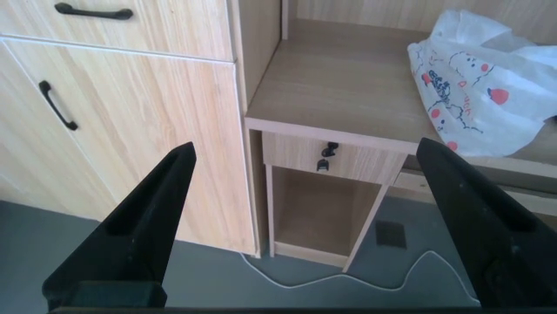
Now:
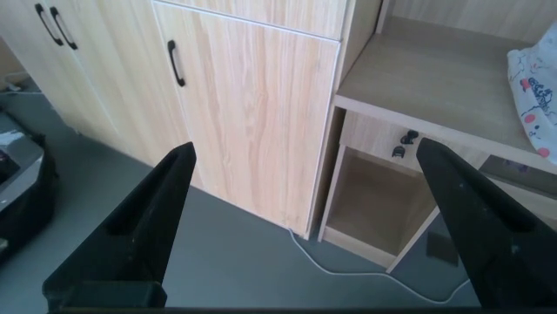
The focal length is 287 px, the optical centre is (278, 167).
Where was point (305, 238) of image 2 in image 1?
[257, 257]
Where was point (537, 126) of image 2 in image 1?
[443, 121]
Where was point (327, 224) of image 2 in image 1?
[276, 240]
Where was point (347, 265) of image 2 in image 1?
[304, 275]
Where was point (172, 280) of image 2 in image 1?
out of view
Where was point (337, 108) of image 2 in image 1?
[251, 130]
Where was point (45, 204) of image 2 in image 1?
out of view
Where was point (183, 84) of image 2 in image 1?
[74, 127]
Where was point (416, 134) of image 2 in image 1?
[336, 145]
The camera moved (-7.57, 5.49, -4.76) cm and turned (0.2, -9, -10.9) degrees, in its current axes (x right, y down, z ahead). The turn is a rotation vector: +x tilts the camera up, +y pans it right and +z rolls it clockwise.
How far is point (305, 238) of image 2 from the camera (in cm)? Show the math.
Match in image 1: (257, 257)
Lens distortion: small
With the camera's turn undone = (257, 257) rotated by (-0.2, 9, 10.9) degrees = (285, 256)
Shift in x = 285 - 305 = -20 px
Pixels from centre = 285 - 278 = 7 px
Depth = (focal length * move right - pixels from centre * move ahead) / shift = (287 * (-7.57) - 7 * (-4.76)) / (-20) = (-2172.59 - (-33.32)) / (-20) = -2139.27 / (-20) = 107.0 cm
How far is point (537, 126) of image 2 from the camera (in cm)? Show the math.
Match in image 1: (443, 121)
Lens distortion: small
With the camera's turn undone = (443, 121) rotated by (-0.2, 9, 10.9) degrees = (516, 157)
Shift in y = 157 - 126 = 31 px
Pixels from centre = 157 - 167 = -10 px
Depth = (focal length * move down - pixels from centre * move ahead) / shift = (287 * 5.49 - (-10) * (-4.76)) / 31 = (1575.63 - 47.6) / 31 = 1528.03 / 31 = 49.3 cm
